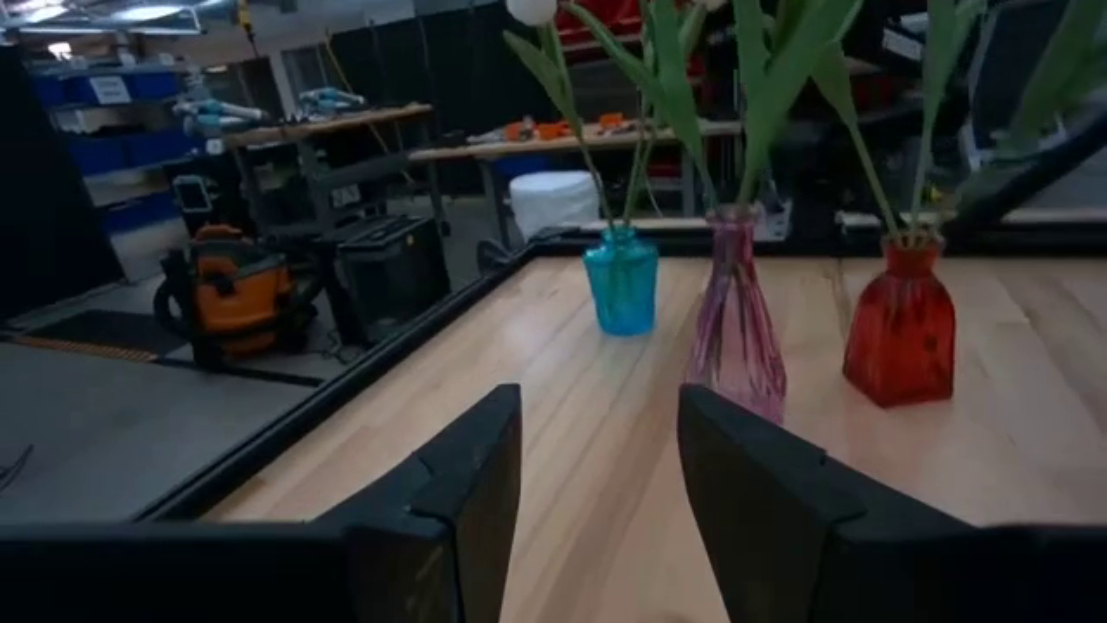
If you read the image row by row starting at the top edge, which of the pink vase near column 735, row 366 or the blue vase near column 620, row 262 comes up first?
the blue vase
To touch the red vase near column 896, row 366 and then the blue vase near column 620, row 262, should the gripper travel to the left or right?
left
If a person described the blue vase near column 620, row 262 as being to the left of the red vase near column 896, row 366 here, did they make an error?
no
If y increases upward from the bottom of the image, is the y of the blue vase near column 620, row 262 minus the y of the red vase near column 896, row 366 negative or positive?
positive
